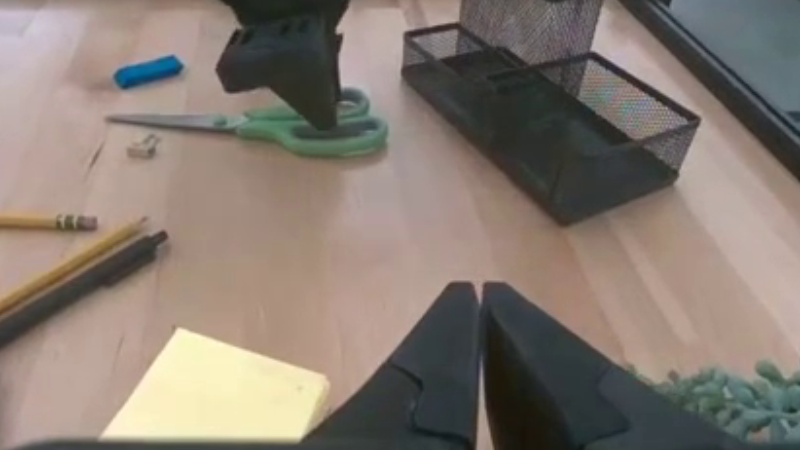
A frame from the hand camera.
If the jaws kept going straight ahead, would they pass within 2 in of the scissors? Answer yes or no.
No.
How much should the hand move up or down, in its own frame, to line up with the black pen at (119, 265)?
Go 3.5 in down.
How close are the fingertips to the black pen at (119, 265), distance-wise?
approx 11.1 in
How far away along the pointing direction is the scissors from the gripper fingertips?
13.2 in more.
